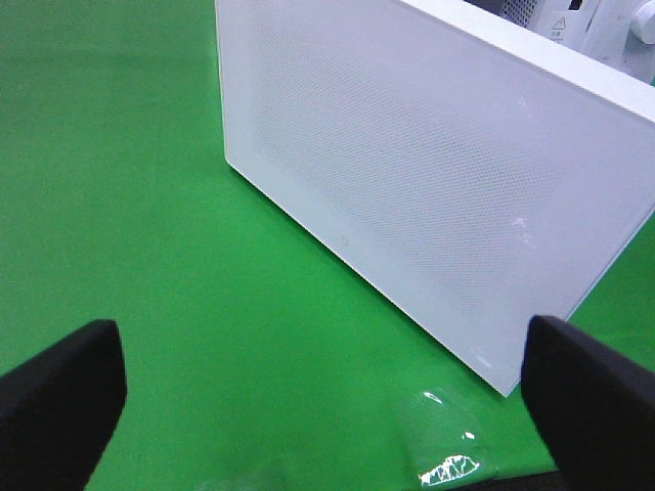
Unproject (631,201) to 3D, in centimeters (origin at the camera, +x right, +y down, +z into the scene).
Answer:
(13.7, -1.0, 22.8)

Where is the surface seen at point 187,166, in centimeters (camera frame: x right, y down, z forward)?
(-14.5, -6.0, 53.4)

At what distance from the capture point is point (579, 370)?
9.9cm

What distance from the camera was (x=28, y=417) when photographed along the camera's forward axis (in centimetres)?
8.4

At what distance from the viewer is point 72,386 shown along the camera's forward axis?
0.097 metres

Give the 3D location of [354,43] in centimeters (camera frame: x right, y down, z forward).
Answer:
(1.7, -10.8, 30.4)

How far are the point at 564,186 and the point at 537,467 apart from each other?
217mm

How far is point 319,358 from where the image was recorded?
398 millimetres

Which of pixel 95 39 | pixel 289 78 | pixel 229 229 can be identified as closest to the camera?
pixel 289 78

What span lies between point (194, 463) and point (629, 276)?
411mm

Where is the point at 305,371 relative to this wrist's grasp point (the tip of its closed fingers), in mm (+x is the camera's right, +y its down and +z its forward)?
(-15, 83, 269)

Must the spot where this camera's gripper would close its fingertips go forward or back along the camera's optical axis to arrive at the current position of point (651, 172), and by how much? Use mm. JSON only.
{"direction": "forward", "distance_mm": 95}

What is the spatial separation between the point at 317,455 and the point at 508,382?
14.4cm

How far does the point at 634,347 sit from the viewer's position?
1.394ft

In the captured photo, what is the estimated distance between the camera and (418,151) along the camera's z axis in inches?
12.20

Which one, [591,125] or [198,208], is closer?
[591,125]

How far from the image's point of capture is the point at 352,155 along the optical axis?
36.0 centimetres

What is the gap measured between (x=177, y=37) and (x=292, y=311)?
0.468 m

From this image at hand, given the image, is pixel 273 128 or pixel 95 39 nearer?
pixel 273 128

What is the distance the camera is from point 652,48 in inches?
19.72

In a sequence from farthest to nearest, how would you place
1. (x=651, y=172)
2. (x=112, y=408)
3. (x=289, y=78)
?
(x=289, y=78) → (x=651, y=172) → (x=112, y=408)

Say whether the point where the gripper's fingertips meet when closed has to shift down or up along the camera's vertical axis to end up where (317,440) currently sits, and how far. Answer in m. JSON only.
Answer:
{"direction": "down", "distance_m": 0.121}

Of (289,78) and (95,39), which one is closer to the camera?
(289,78)

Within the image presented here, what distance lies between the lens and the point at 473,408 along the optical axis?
0.379 m

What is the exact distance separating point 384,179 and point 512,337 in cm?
13.4

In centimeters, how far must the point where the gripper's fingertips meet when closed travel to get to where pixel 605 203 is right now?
18.0

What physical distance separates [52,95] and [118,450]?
0.437 metres
